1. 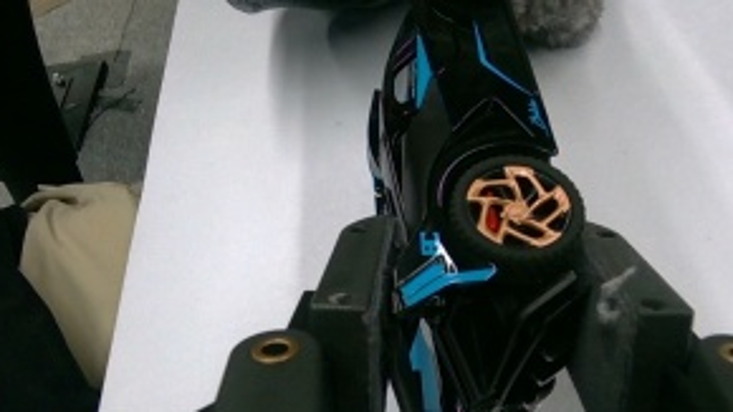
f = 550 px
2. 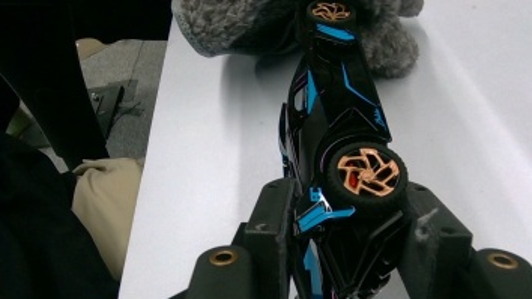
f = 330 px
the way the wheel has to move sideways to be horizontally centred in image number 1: left.
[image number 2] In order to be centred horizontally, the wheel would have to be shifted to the left.
